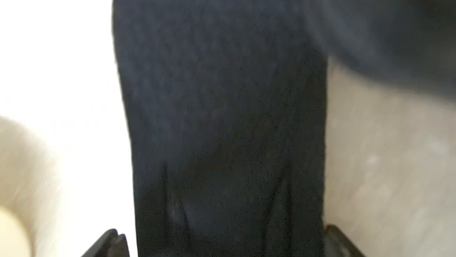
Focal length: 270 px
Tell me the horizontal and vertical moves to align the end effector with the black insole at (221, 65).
Right: 0.0 cm and up: 5.2 cm
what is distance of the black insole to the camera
9.6 cm
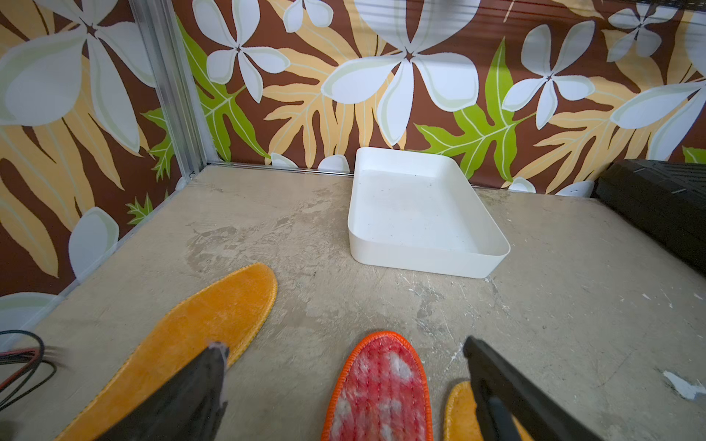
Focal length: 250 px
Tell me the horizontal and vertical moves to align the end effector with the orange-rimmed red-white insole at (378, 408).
Right: 2.0 cm and down: 10.6 cm
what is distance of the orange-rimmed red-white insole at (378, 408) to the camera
17.6 cm
